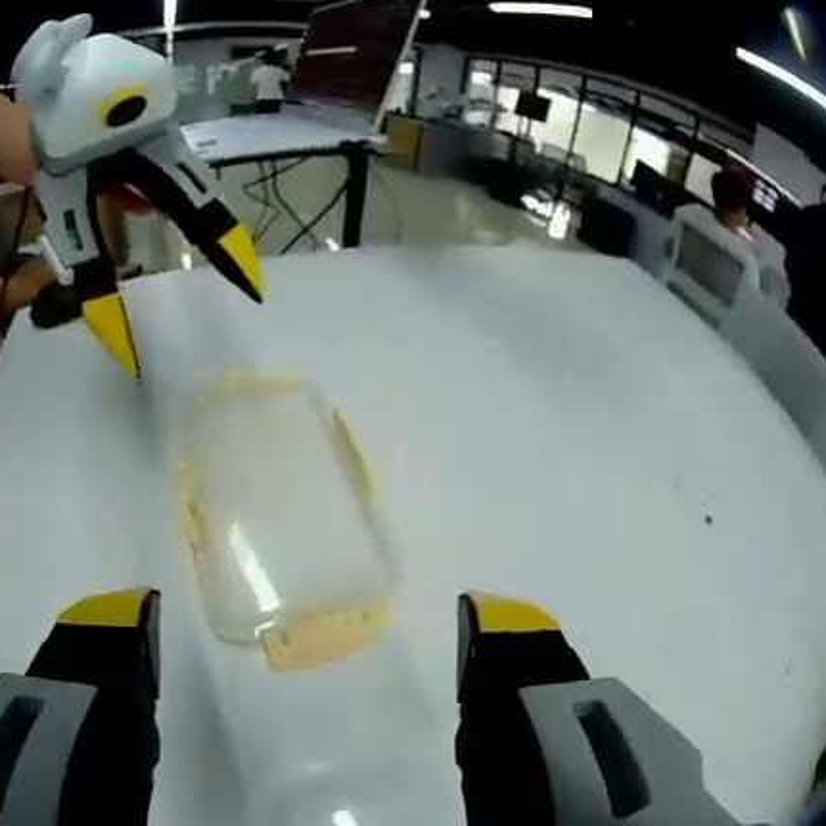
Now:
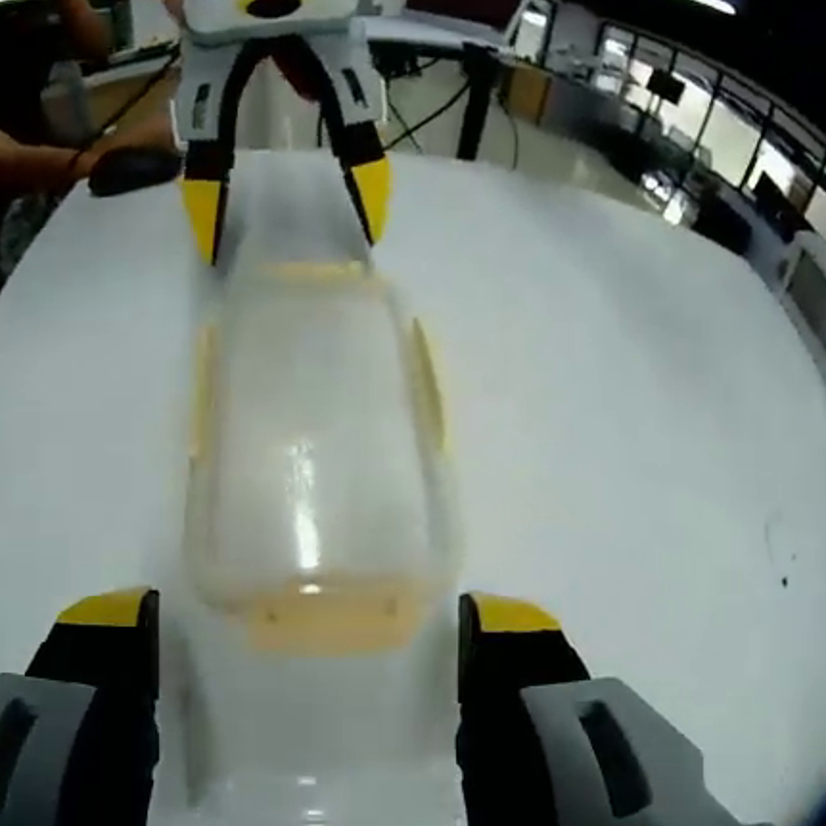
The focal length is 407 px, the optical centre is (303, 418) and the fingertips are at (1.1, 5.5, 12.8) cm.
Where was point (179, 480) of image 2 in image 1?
[183, 562]
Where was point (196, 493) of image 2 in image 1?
[203, 568]
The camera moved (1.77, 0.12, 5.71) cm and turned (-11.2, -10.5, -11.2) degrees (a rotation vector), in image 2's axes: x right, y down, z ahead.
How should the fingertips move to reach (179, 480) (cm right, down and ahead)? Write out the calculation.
In image 1: (183, 562)
Lens distortion: too large to triangulate
Depth ≈ 16.8 cm
Right of the camera ≈ -5.3 cm
Down from the camera ≈ 2.7 cm
Offset = (right, down, depth) - fingertips = (-5.3, 2.7, 16.8) - (1.1, 5.5, 12.8) = (-6.4, -2.8, 4.0) cm
Is that point where the fingertips would close? no
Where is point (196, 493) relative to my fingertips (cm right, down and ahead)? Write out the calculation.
In image 1: (203, 568)
Lens distortion: too large to triangulate
Depth ≈ 16.5 cm
Right of the camera ≈ -4.5 cm
Down from the camera ≈ 3.2 cm
Offset = (right, down, depth) - fingertips = (-4.5, 3.2, 16.5) - (1.1, 5.5, 12.8) = (-5.6, -2.3, 3.7) cm
Is that point where the fingertips would close? no
